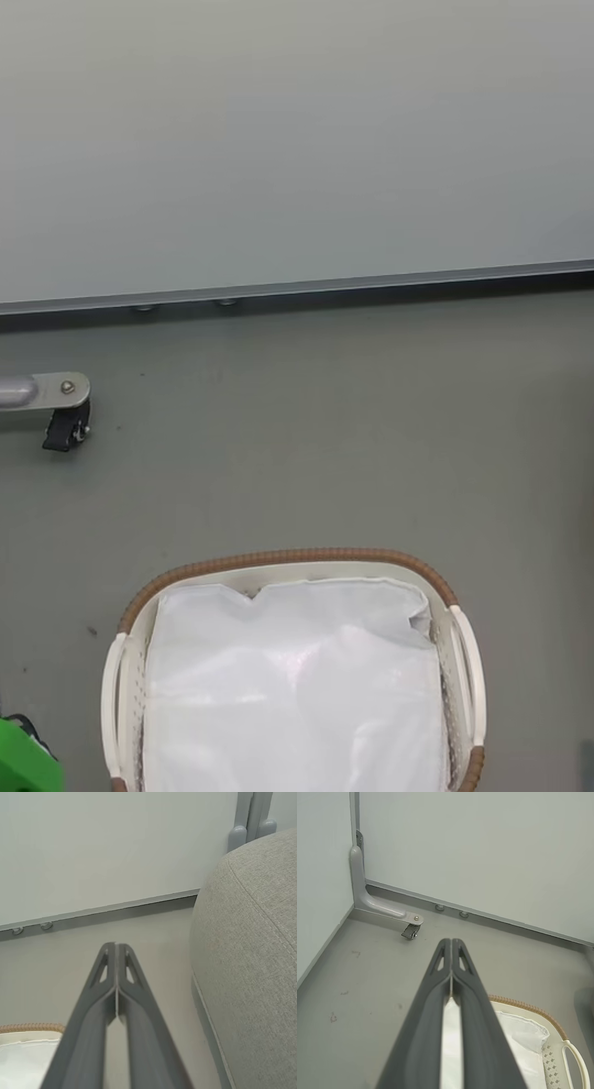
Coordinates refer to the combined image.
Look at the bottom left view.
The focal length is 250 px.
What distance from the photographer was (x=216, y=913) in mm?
339

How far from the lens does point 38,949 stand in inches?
28.31

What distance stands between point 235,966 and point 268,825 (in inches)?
18.21

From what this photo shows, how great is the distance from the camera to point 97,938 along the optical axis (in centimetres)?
72.8

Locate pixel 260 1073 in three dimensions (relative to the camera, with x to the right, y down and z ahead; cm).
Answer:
(10.5, 12.7, 26.2)

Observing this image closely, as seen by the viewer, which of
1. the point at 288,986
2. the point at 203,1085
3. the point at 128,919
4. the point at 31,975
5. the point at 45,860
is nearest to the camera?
the point at 288,986

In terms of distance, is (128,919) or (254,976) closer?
(254,976)

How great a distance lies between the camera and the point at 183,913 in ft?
2.501

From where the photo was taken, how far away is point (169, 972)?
0.623m

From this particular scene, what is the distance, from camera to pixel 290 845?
0.318 meters

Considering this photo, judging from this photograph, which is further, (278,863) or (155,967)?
(155,967)

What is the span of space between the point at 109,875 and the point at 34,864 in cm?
18.9

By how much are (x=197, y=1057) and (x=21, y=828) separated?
1.946 feet

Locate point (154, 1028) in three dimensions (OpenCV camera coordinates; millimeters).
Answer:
(1, 23, 68)

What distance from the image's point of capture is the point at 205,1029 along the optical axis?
0.523 meters

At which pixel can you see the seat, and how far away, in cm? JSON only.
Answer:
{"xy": [290, 960], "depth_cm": 23.9}

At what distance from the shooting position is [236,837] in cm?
60.9

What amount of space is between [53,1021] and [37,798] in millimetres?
490
